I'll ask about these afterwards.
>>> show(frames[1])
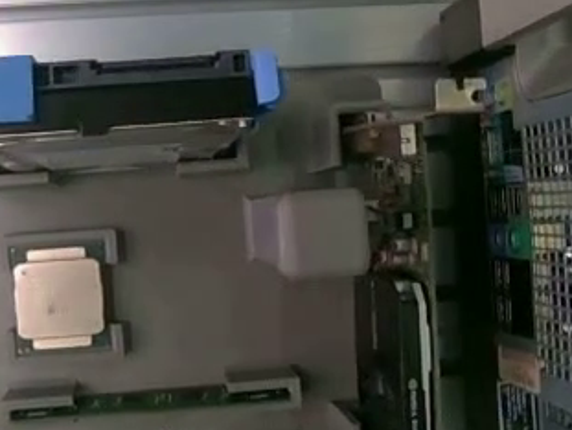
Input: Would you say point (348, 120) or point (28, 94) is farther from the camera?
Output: Point (348, 120).
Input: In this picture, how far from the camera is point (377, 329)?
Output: 33 centimetres.
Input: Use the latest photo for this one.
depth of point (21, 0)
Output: 36 centimetres.
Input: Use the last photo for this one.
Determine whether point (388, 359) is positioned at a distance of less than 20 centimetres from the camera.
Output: No.
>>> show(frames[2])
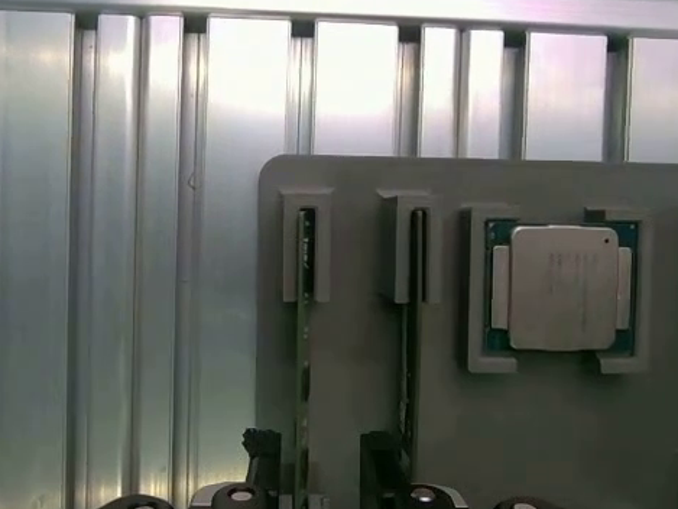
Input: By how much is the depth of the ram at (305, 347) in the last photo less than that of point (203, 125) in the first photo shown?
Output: 4 centimetres.
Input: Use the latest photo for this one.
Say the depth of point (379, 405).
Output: 21 centimetres.
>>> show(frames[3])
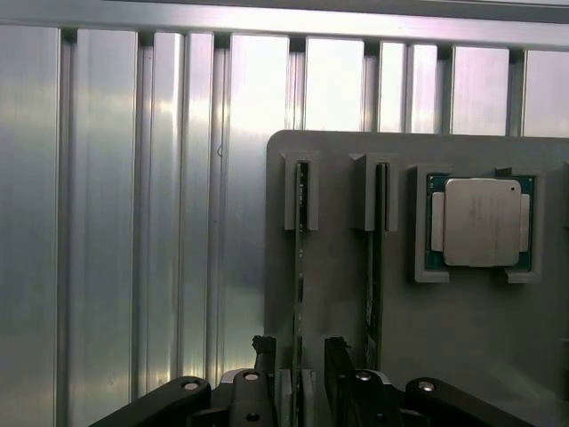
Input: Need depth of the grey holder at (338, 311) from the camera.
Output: 18 centimetres.
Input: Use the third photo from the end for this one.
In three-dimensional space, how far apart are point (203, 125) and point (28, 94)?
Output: 6 centimetres.
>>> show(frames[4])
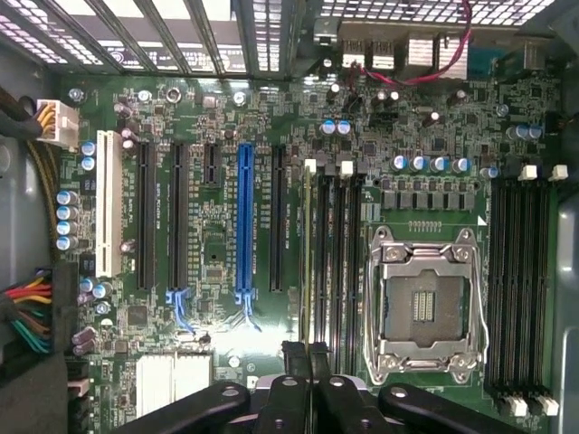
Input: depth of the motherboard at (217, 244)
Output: 22 centimetres.
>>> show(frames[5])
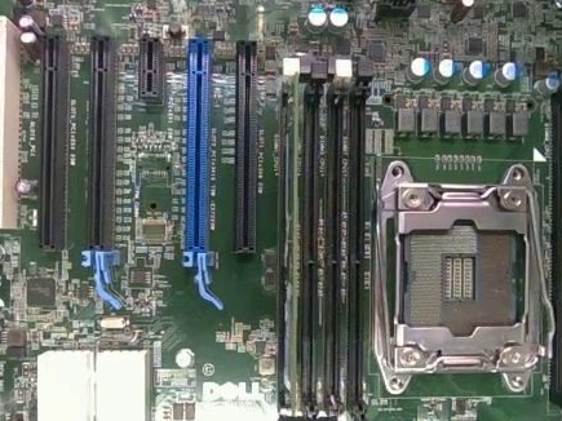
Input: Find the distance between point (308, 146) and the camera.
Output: 23 centimetres.
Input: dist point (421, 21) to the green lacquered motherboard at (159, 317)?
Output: 18 centimetres.
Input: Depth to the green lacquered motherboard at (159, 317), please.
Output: 22 centimetres.
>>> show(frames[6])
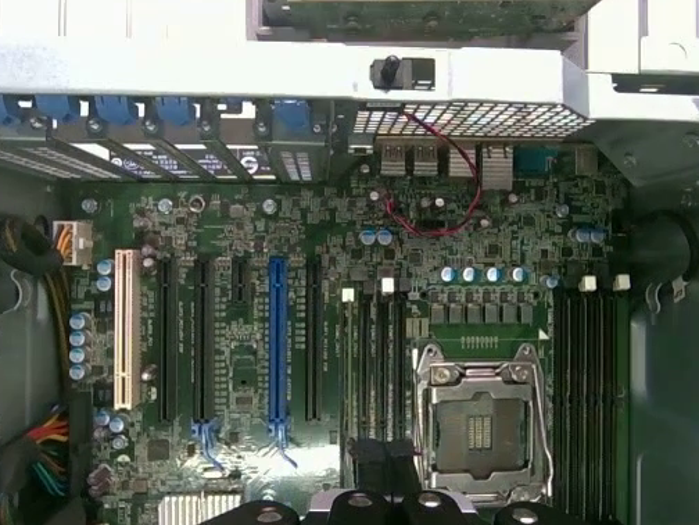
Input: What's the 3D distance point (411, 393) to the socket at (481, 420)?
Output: 4 centimetres.
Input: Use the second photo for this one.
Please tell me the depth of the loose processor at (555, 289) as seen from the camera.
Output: 20 centimetres.
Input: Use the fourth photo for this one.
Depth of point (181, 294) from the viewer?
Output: 21 centimetres.
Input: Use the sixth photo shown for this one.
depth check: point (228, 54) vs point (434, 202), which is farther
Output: Point (434, 202).
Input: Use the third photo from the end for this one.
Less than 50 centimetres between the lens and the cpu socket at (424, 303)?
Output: Yes.
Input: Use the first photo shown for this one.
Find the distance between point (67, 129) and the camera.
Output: 22 centimetres.
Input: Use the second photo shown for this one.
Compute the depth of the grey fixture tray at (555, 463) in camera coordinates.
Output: 22 centimetres.
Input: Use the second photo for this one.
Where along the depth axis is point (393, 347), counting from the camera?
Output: 21 centimetres.
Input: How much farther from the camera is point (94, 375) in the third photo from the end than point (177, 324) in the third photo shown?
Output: 4 centimetres.
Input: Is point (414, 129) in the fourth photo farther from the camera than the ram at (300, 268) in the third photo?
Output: Yes.
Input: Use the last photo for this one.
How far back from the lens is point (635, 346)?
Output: 32 centimetres.
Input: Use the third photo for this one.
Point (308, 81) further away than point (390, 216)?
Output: Yes.
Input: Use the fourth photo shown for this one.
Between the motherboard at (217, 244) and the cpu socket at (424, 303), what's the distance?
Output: 14 centimetres.
